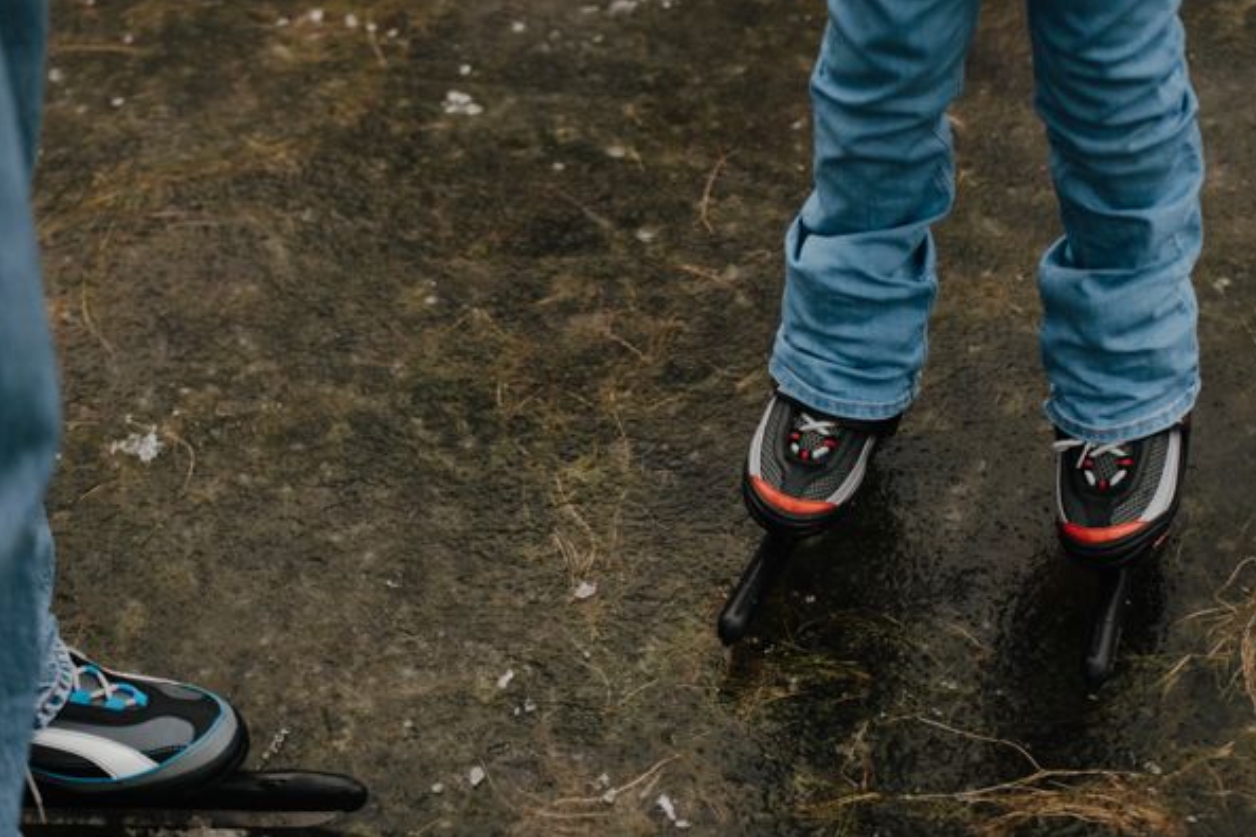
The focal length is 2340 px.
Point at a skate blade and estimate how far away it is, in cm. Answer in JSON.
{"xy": [219, 806], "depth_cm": 163.0}
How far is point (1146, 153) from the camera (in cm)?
155.4
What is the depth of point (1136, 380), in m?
1.654
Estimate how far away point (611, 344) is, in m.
1.973
